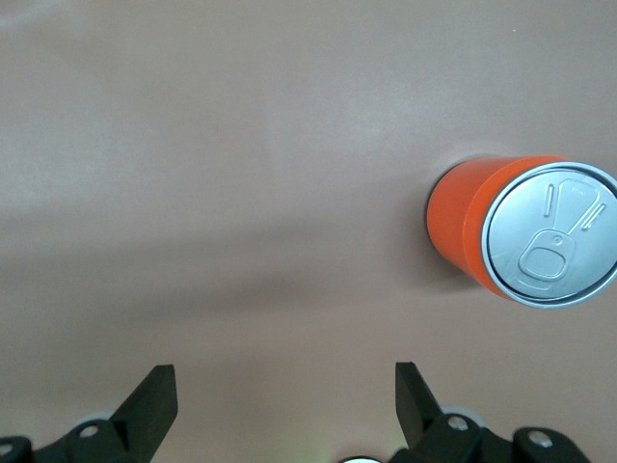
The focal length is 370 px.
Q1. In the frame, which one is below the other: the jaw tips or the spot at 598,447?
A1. The spot at 598,447 appears below the jaw tips in the frame.

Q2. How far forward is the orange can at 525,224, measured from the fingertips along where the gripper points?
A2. 25.3 centimetres in the pointing direction.

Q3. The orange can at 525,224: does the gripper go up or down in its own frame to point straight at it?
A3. Move the gripper up.

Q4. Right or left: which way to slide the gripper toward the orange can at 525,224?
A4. Right for the orange can at 525,224.

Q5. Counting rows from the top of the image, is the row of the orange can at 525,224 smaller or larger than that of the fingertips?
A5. The row number is smaller for the orange can at 525,224.

